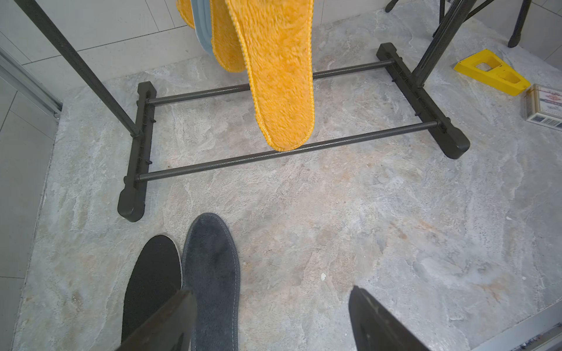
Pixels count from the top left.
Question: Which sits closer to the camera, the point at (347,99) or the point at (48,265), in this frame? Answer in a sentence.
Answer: Checking the point at (347,99) against the point at (48,265), the one with less depth is the point at (48,265).

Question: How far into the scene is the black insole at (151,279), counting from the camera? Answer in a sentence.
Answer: Looking through the camera, the black insole at (151,279) is about 10.6 in away.

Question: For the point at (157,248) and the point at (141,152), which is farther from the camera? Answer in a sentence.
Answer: Of the point at (157,248) and the point at (141,152), the camera is farther from the point at (141,152).

